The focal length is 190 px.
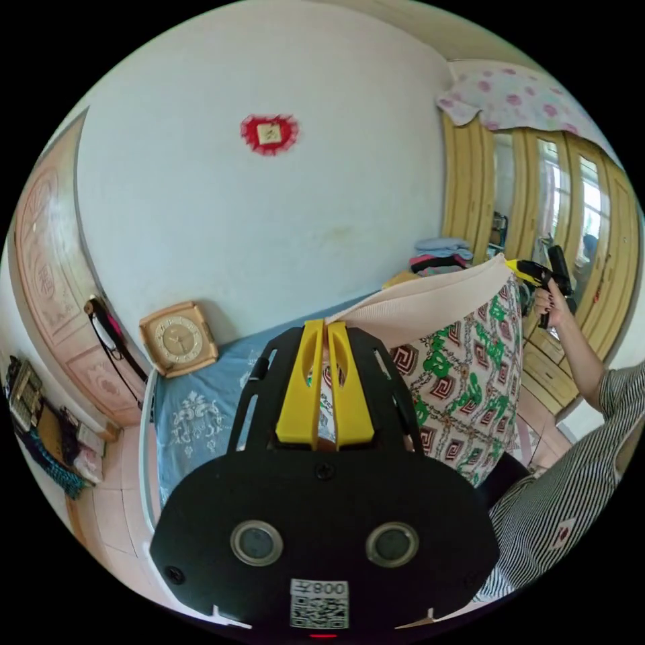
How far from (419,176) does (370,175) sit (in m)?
0.530

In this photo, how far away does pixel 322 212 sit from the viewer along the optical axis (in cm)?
104.0

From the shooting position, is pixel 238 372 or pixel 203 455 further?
pixel 238 372

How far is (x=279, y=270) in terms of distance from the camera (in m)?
1.129

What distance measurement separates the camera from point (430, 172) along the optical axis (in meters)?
1.139

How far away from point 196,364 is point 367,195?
166.8cm

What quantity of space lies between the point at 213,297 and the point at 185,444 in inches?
34.19

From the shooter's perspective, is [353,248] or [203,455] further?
[353,248]

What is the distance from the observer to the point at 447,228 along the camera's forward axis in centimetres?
154.4

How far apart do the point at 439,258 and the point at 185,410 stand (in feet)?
7.466

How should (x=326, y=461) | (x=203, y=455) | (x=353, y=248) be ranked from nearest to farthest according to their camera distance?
(x=326, y=461)
(x=203, y=455)
(x=353, y=248)

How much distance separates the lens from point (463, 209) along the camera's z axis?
130.5cm

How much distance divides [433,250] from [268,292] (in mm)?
1486

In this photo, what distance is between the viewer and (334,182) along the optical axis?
0.954 m

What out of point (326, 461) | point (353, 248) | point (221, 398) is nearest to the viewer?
point (326, 461)

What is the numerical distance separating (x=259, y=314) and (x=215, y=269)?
1.373 ft

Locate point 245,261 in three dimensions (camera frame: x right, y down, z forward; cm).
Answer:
(-47.2, -37.9, 100.5)

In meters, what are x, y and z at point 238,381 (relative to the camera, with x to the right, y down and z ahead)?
(-0.538, 0.333, 1.049)

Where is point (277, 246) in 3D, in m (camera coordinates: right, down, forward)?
(-0.292, -0.477, 1.039)

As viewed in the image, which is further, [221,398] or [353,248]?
[353,248]

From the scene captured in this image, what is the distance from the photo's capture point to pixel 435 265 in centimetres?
150.4

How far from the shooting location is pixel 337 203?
104.4cm

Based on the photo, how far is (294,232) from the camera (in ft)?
3.415
